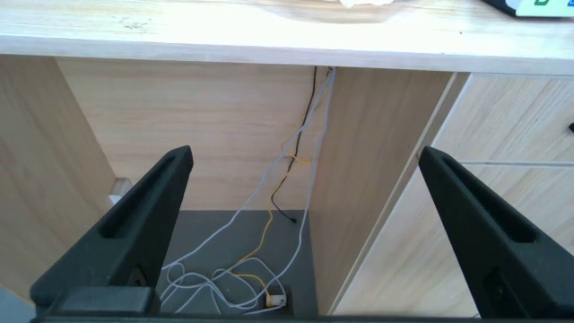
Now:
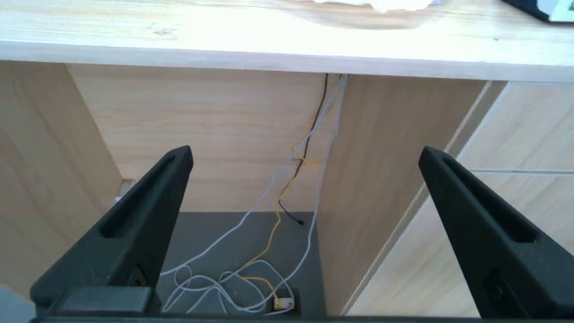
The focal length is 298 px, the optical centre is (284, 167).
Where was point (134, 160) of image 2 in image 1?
[127, 158]
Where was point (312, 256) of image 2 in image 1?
[304, 253]
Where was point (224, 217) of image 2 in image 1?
[216, 215]
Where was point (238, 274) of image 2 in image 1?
[230, 271]
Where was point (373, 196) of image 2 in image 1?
[358, 191]
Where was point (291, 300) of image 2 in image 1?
[282, 297]
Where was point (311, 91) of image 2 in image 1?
[301, 89]
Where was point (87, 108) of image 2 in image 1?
[79, 106]
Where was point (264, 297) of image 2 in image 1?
[256, 294]
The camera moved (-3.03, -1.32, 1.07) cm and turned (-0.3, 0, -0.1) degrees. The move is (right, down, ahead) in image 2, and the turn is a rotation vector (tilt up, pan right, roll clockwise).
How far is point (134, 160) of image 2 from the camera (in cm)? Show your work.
Same point in image 1: (127, 158)
Lens distortion: small
Without the rotation = (127, 158) rotated by (0.3, 0, 0.1) degrees = (127, 156)
Shift in x = 127 - 134 = -7 px, too small to triangulate
Estimated depth ~ 102.7 cm
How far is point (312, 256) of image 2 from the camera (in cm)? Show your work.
Same point in image 1: (304, 253)
Lens distortion: small
Without the rotation = (304, 253) rotated by (0.3, 0, 0.1) degrees = (304, 251)
Shift in x = 304 - 312 = -8 px, too small to triangulate
Estimated depth ~ 115.8 cm
